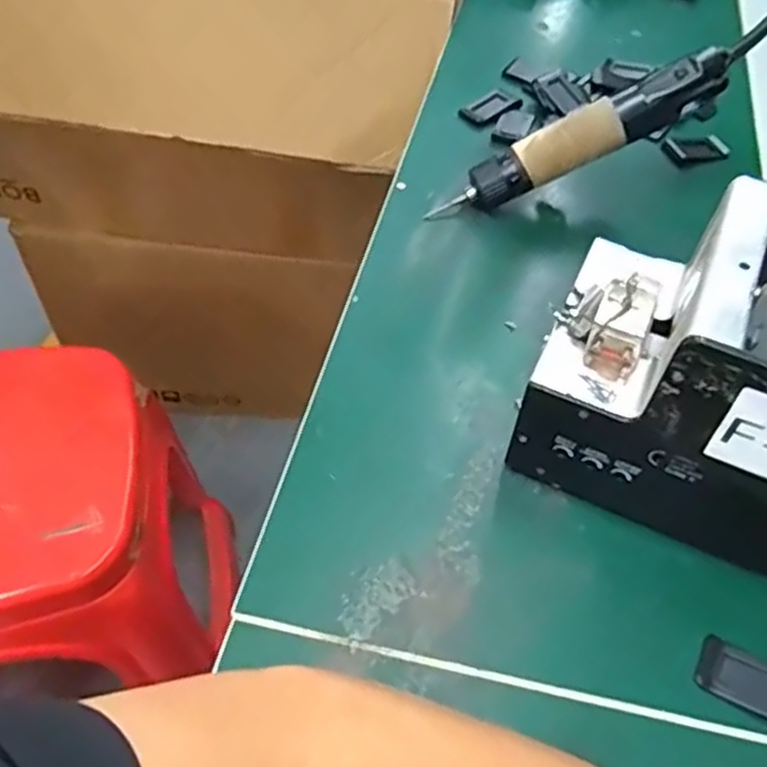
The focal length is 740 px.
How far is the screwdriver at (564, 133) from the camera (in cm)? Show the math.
Opposite edges: (428, 212), (728, 68)
True span across the view ≈ 24.2 cm
Apparent span = √((728 - 428)² + (212 - 68)²) = 333 px
Depth = focal length × true span / apparent span = 740 × 24.2 / 333 = 53.8 cm
